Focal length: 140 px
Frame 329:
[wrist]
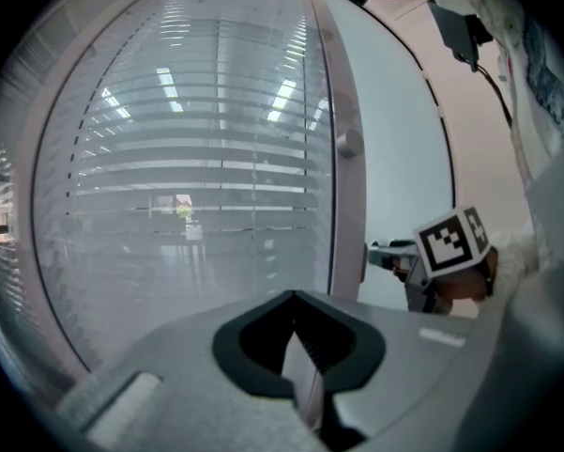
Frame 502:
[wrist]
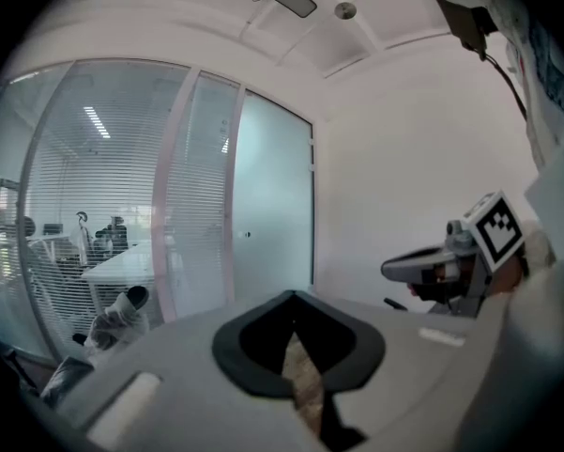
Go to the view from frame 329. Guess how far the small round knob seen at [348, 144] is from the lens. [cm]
13.6 cm
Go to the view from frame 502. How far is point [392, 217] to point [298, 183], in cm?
91.3 cm
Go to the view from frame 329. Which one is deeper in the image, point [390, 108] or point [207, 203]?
point [390, 108]
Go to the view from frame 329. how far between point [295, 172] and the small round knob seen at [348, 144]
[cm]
7.1 cm
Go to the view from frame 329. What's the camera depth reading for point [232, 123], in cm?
11.5 cm
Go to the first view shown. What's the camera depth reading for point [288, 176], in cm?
13.9 cm
